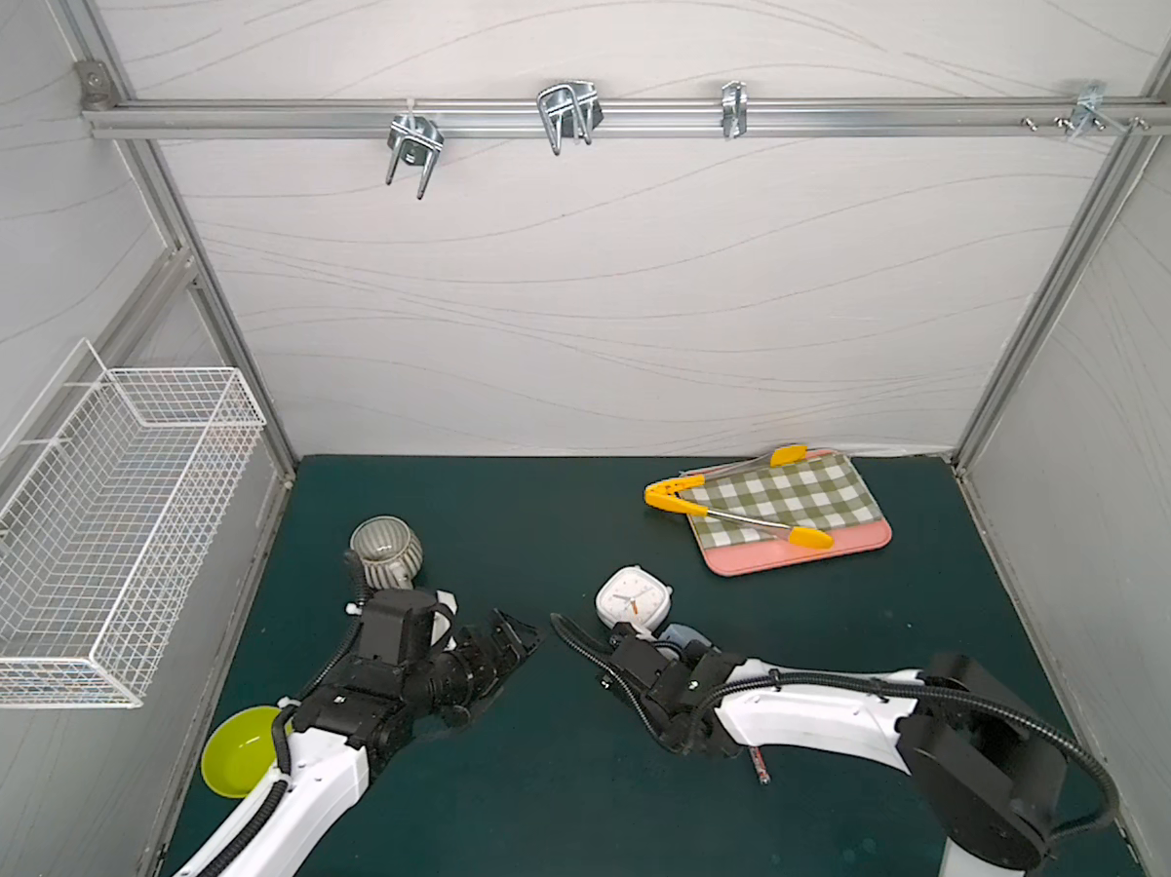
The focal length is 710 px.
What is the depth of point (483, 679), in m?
0.721
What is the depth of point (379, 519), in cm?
104.8
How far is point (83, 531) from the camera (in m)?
0.722
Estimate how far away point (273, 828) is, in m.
0.486
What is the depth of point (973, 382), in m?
1.165
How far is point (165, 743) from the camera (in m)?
0.915
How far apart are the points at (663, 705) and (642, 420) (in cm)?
62.3
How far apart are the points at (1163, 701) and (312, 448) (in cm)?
122.0
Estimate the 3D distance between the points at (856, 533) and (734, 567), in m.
0.214
